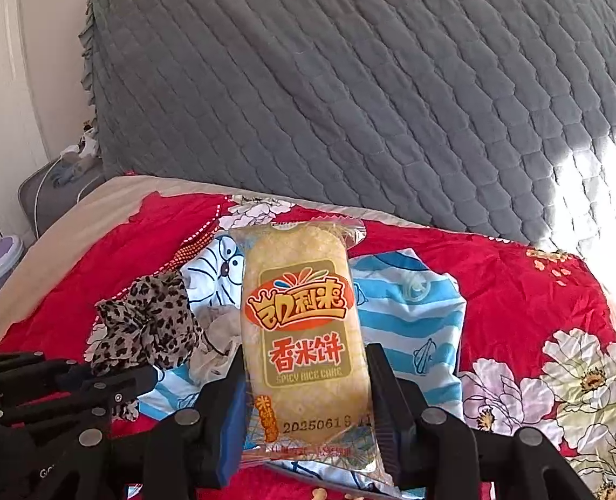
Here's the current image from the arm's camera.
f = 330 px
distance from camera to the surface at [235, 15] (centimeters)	46.3
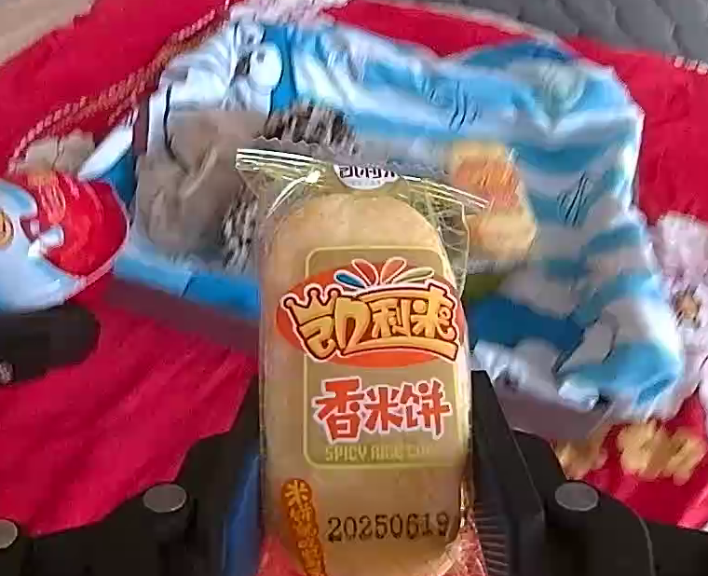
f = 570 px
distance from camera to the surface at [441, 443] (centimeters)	9.5
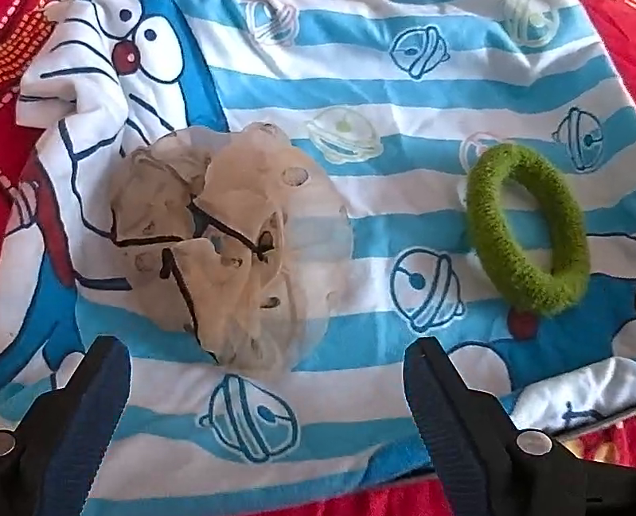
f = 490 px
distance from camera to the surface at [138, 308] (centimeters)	18.3
